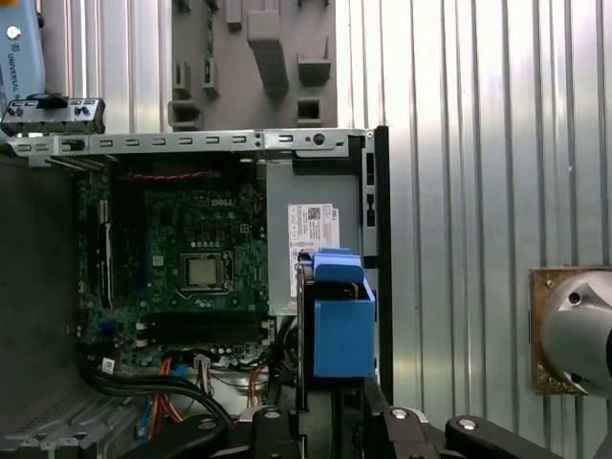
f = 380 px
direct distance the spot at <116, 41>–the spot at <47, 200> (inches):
8.8
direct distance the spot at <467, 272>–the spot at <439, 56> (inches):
10.8
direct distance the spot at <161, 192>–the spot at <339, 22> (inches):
12.2
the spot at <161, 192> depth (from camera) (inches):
18.2
